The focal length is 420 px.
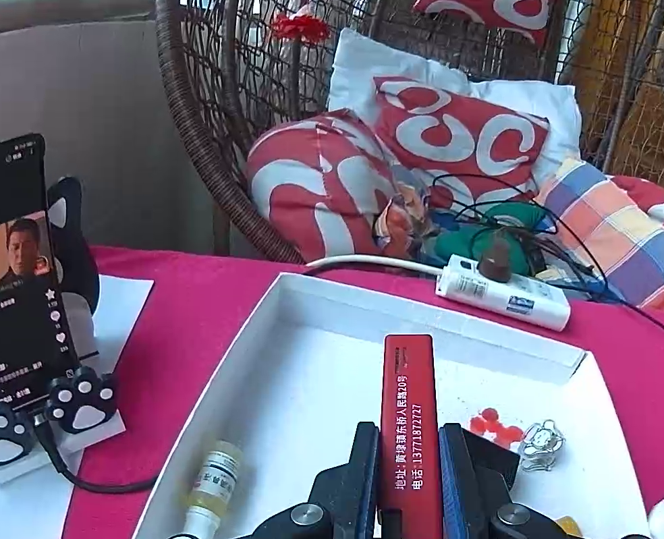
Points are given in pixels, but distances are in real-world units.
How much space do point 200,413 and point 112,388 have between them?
5.5 cm

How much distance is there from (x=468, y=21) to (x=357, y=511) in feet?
3.391

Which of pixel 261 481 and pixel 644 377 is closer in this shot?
pixel 261 481

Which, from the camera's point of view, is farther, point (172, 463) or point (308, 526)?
point (172, 463)

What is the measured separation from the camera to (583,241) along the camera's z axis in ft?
1.903

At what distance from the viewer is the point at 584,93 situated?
0.813m

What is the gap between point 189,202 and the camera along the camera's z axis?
2.835 feet

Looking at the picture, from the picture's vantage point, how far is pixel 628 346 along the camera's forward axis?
0.357 metres

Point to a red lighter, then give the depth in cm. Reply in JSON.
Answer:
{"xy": [409, 430], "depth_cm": 11.1}

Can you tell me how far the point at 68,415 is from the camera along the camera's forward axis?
0.186 meters

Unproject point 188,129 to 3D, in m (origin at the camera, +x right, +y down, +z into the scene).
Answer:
(-0.137, -0.134, 0.360)

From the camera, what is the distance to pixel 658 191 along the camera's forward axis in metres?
0.507

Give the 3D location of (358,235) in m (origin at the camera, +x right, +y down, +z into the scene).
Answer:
(0.026, -0.033, 0.410)

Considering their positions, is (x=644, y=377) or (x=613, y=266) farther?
(x=613, y=266)

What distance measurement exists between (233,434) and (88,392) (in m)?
0.089

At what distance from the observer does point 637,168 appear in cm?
70.7

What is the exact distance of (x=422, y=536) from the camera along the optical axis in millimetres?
84

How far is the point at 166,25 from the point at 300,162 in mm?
204
